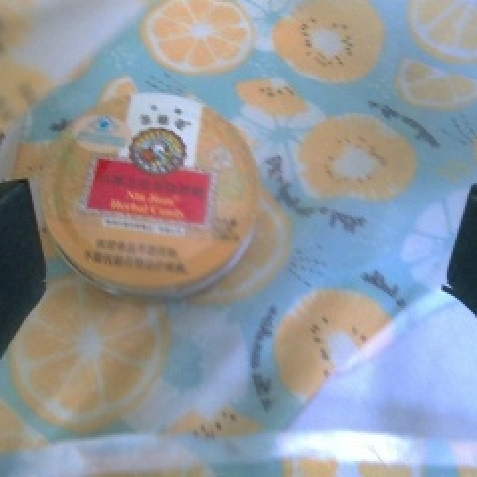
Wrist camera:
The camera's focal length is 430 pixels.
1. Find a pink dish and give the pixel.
not visible
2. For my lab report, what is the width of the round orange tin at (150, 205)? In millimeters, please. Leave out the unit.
69
